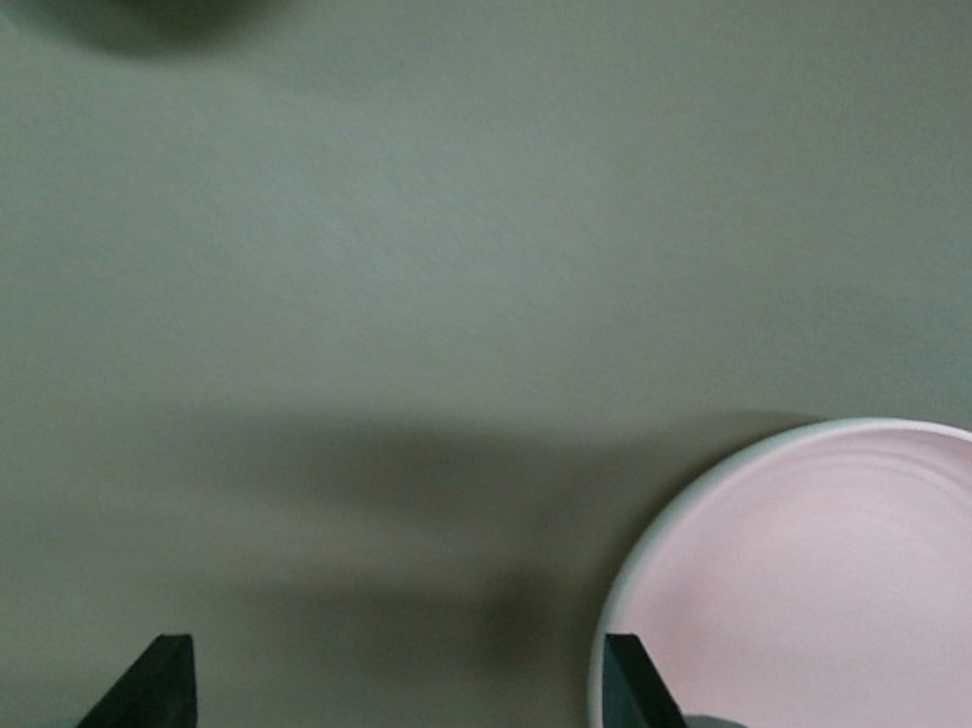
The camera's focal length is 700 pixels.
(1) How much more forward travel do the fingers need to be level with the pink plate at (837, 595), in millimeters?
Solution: About 104 millimeters
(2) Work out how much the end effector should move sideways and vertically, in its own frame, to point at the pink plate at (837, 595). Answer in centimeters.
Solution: Right: 16 centimeters; down: 3 centimeters
